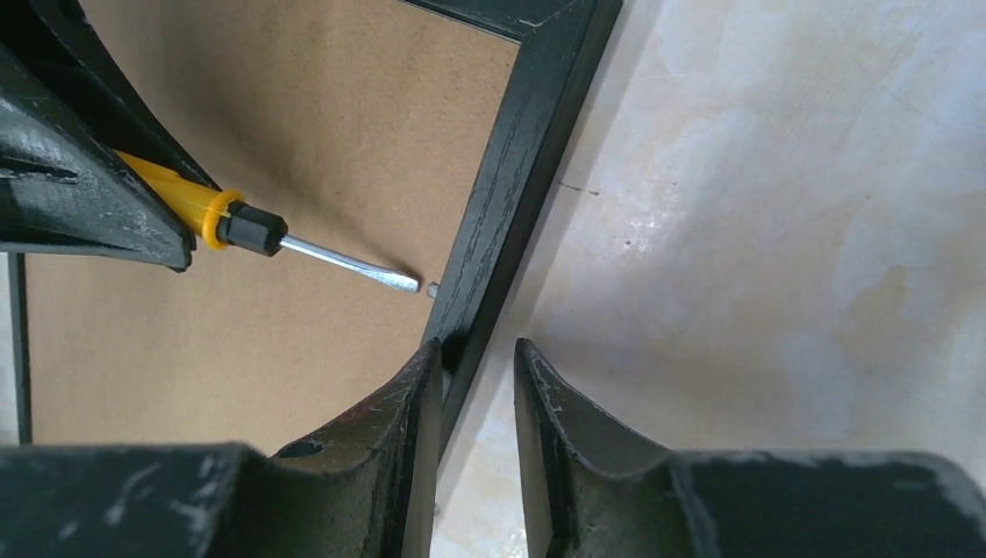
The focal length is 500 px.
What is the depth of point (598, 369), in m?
0.141
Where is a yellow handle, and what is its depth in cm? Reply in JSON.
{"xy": [200, 204], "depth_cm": 14.8}
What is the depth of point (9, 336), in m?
0.403
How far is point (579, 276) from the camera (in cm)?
13.9
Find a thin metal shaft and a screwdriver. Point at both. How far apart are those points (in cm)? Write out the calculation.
Thin metal shaft: at (392, 278), depth ≈ 16.1 cm
Screwdriver: at (227, 221), depth ≈ 14.9 cm
Offset in the image plane ≈ 5.0 cm
Depth offset = 16.1 - 14.9 = 1.2 cm
Straight-line distance = sqrt(offset in the image plane^2 + depth offset^2) = sqrt(5.0^2 + 1.2^2) = 5.1 cm
